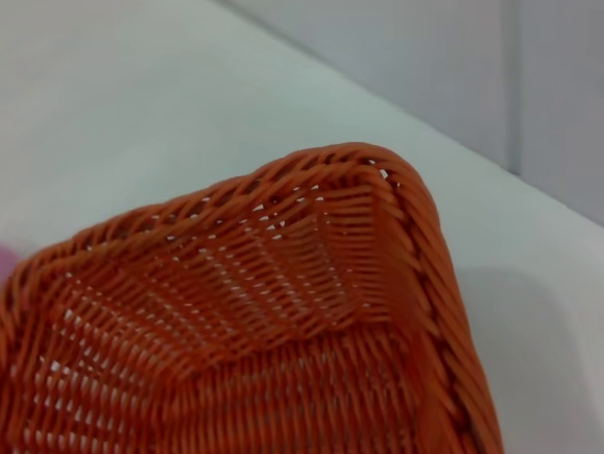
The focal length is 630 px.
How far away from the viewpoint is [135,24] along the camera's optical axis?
54.6 cm

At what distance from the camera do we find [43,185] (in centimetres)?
45.6

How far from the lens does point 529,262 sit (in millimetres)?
328

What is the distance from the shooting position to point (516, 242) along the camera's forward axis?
33.5 cm

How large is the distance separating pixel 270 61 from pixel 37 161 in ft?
0.616

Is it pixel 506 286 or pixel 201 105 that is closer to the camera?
pixel 506 286

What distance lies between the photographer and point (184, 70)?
492 mm

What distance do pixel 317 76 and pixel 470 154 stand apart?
13.1 centimetres

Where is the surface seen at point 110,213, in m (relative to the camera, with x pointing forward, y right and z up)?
(0.423, -0.128, 0.009)

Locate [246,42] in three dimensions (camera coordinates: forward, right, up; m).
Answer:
(0.489, -0.043, 0.142)

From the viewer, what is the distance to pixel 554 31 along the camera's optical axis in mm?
256

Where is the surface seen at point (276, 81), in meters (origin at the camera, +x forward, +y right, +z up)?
(0.455, -0.018, 0.104)

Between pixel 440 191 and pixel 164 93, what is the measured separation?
233mm

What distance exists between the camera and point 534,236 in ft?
1.097

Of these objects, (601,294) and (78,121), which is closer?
(601,294)

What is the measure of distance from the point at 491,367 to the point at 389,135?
16.1 cm

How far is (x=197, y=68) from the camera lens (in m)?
0.490

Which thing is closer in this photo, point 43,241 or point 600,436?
point 600,436

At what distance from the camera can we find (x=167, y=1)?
554mm

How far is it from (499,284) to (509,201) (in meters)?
0.050

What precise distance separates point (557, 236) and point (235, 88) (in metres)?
0.250
